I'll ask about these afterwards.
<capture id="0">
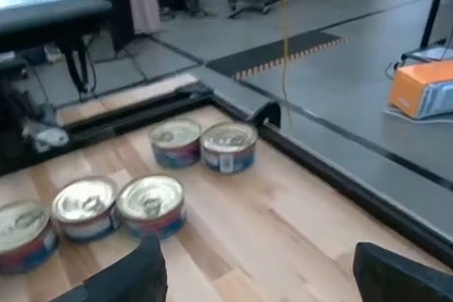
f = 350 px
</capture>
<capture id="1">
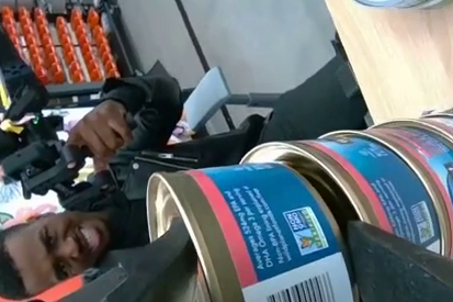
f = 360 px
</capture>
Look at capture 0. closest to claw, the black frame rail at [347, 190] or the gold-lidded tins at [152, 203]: The gold-lidded tins.
